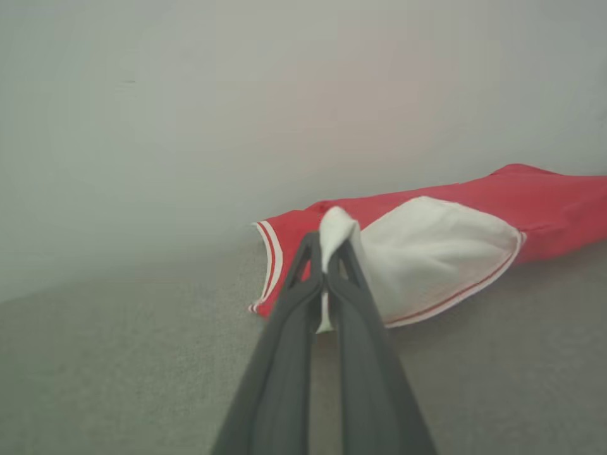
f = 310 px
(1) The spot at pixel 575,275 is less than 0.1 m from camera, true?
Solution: nope
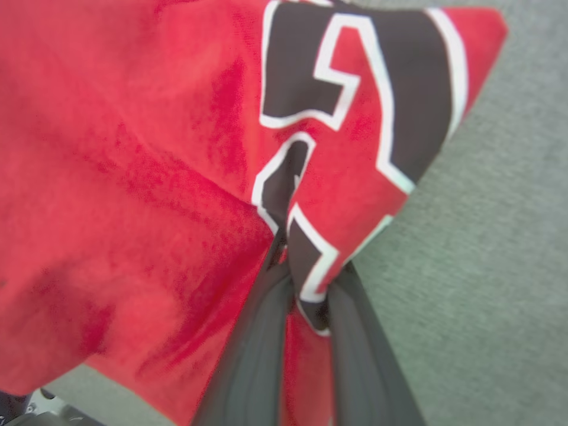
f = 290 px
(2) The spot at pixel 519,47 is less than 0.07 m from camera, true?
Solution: nope
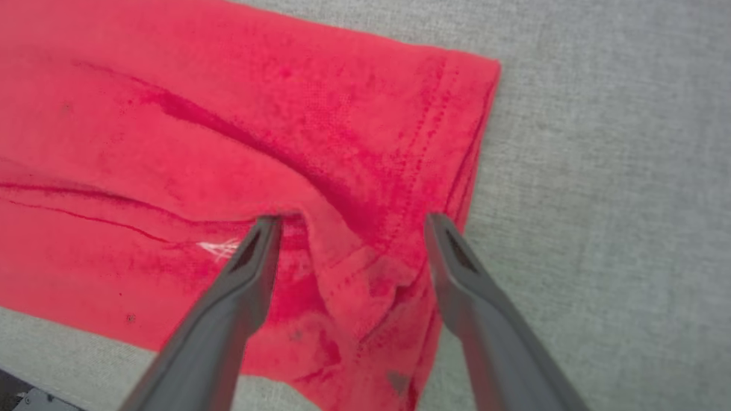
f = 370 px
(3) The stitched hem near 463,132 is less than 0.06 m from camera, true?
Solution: nope
